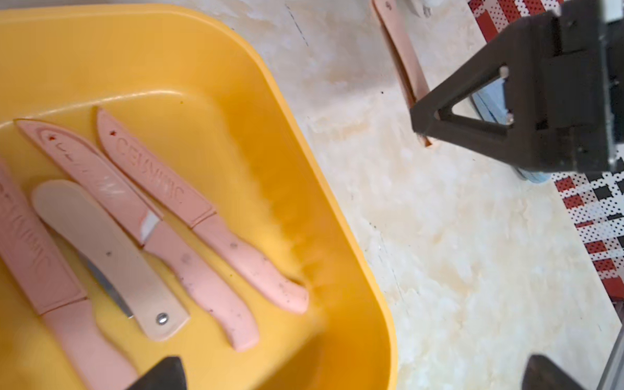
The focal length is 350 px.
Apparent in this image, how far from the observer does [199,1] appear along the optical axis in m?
0.280

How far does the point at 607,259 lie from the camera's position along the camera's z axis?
1.726ft

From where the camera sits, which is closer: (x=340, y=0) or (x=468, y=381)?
(x=468, y=381)

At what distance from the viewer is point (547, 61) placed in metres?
0.136

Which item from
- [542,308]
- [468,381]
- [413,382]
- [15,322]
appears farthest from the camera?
[542,308]

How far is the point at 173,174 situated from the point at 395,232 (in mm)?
186

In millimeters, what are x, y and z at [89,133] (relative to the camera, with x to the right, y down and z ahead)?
(-129, -34, 221)

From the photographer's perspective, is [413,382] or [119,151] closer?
[119,151]

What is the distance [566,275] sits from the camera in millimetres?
432

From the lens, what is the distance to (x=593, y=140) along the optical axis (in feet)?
0.423

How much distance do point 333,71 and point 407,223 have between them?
0.151 metres

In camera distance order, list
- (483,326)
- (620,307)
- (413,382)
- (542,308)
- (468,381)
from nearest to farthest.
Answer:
1. (413,382)
2. (468,381)
3. (483,326)
4. (542,308)
5. (620,307)

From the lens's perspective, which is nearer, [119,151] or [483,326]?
[119,151]

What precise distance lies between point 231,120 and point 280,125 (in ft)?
0.159

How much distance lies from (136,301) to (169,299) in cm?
1.6

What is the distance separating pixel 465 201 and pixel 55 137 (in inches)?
13.89

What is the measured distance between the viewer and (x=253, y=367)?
22.7cm

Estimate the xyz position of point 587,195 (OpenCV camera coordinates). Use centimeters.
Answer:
(44.5, 0.1, 52.1)

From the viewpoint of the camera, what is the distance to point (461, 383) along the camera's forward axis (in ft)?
0.987

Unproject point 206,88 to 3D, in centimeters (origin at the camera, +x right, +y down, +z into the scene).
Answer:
(-7.0, -6.8, 24.4)

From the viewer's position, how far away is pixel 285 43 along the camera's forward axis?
31.1cm

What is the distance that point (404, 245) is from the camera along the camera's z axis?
1.028 ft

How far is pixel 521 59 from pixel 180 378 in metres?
0.171
